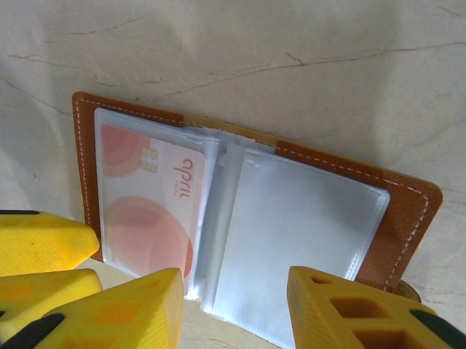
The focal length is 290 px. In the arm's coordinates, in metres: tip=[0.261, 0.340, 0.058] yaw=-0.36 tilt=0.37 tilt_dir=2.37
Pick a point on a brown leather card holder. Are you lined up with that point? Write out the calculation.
Brown leather card holder: at (306, 219)
Where the gripper would land: (260, 233)
Offset right in the image ≈ 0.019 m
Offset up in the image ≈ 0.010 m
Image right, in the arm's axes = (cos(yaw), sin(yaw)) = (cos(-0.36), sin(-0.36)) = (0.936, -0.352)
Image up, in the arm's axes = (-sin(yaw), cos(yaw)) = (0.352, 0.936)
Move = offset right * image right + offset up * image up = 0.019 * (0.936, -0.352) + 0.010 * (0.352, 0.936) = (0.021, 0.003) m
Target = tip + move = (0.261, 0.340) + (0.021, 0.003) = (0.282, 0.343) m
Distance to move = sqrt(0.021^2 + 0.003^2) = 0.021 m
Lined up (within 0.02 m)? 0.021 >= 0.02, so no
